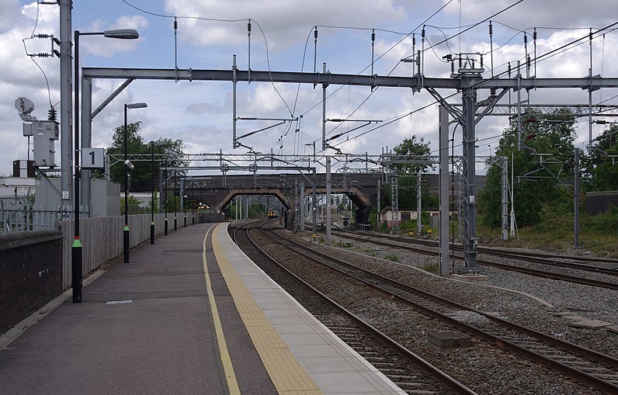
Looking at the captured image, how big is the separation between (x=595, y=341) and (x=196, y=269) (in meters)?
14.7

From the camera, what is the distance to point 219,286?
17.5 metres

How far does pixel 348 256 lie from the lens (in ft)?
111

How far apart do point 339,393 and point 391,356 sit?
10.3 feet

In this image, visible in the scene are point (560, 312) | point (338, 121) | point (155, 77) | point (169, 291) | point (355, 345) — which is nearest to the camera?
point (355, 345)

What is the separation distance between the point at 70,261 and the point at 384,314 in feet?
26.5

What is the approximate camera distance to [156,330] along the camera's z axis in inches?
436

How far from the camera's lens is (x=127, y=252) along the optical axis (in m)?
26.2

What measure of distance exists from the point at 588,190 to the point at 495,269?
57.2 metres

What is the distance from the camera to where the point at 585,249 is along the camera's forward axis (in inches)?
1433

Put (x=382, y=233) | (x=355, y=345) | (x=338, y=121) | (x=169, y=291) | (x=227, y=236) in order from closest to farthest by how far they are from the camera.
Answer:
(x=355, y=345) → (x=169, y=291) → (x=338, y=121) → (x=227, y=236) → (x=382, y=233)

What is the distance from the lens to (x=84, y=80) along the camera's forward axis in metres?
21.3

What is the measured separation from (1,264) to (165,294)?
6.33 meters

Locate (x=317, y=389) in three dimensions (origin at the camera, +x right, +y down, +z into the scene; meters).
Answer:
(0.09, 2.17, 7.29)

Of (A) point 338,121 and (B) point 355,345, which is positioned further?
(A) point 338,121

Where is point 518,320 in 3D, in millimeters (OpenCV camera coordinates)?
(4310, 2543, 13337)

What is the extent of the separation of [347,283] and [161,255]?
12.2 m

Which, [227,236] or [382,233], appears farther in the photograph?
[382,233]

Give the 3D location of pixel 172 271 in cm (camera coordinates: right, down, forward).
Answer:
(-469, 256, 2229)

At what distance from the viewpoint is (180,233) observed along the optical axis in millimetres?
54824

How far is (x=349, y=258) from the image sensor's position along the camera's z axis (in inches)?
1272

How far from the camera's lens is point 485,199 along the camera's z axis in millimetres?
55451

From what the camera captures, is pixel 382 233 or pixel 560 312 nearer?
pixel 560 312
